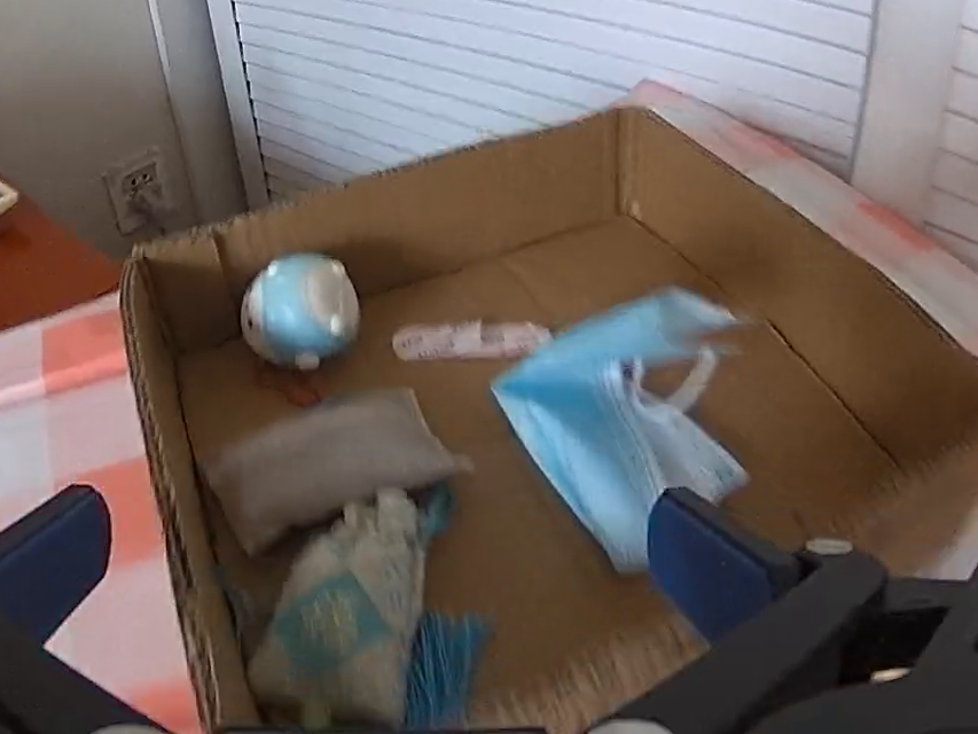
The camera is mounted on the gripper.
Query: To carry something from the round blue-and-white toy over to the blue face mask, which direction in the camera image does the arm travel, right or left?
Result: right
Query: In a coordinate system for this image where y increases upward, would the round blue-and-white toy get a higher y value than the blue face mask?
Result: yes
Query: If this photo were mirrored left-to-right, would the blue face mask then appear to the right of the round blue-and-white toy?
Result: no
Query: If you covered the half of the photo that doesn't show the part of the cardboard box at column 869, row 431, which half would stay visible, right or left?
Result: right
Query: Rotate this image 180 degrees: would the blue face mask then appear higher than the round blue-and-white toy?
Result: yes
